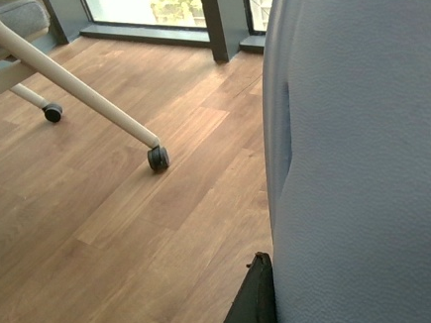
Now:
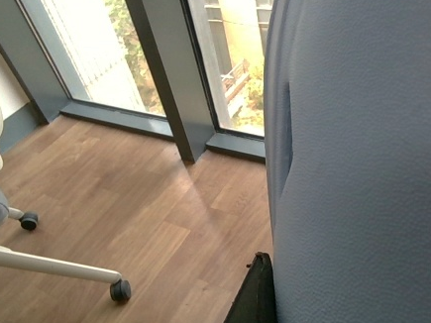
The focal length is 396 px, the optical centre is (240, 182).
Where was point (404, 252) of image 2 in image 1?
on the gripper
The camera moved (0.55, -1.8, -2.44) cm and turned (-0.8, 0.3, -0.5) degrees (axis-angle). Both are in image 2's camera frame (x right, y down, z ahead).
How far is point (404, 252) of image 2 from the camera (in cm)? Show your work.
Same point in image 1: it moves with the camera, so can't triangulate
Depth by eye: about 6.2 cm
